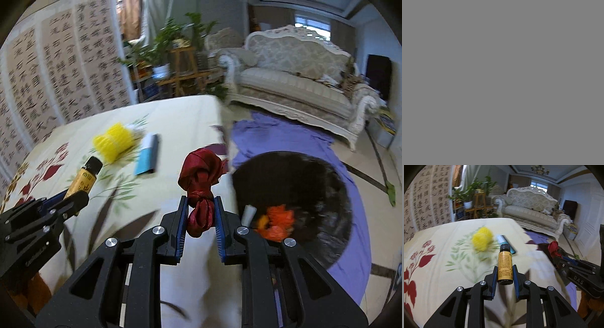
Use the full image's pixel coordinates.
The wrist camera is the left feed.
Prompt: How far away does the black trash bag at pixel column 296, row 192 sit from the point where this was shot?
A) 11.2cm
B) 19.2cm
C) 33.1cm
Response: C) 33.1cm

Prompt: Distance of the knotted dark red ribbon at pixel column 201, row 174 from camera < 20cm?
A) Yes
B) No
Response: A) Yes

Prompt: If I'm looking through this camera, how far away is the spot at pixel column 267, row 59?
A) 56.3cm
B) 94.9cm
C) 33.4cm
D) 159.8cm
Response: D) 159.8cm

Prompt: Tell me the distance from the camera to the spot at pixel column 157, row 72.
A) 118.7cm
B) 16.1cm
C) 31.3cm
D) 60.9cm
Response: A) 118.7cm

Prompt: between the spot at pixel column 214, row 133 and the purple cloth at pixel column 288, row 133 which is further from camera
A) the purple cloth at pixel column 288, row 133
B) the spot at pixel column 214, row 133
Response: A) the purple cloth at pixel column 288, row 133

